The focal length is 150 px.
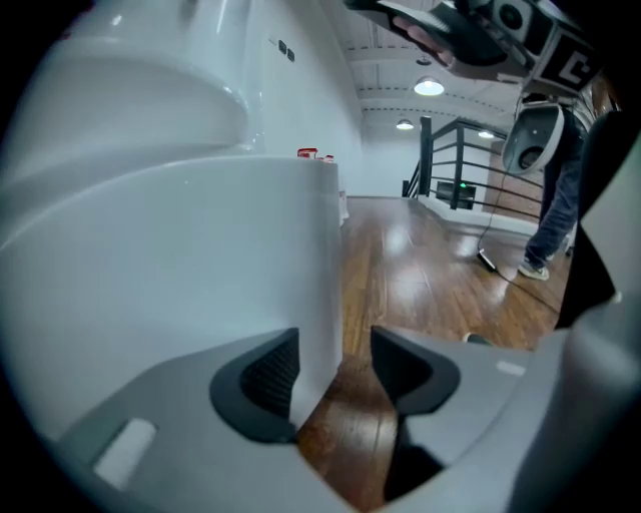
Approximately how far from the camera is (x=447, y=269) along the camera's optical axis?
0.559 meters

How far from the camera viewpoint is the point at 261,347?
0.078 m

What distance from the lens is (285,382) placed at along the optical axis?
86 millimetres

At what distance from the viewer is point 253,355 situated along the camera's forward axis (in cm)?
6.8

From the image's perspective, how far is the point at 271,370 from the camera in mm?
75

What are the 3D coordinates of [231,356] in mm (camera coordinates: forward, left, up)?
(64, 50, -55)

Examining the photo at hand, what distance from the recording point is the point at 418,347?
7.0 centimetres

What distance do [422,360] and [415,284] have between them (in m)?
0.524

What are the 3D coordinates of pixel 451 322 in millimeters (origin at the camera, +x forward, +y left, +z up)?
(340, -364, -197)

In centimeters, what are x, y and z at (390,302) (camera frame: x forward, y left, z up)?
(44.1, -20.2, -15.0)

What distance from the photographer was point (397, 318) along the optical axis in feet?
1.262

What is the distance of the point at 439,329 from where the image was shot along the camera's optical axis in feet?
1.085

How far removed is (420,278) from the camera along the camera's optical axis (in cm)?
52.9

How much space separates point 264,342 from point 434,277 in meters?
0.648
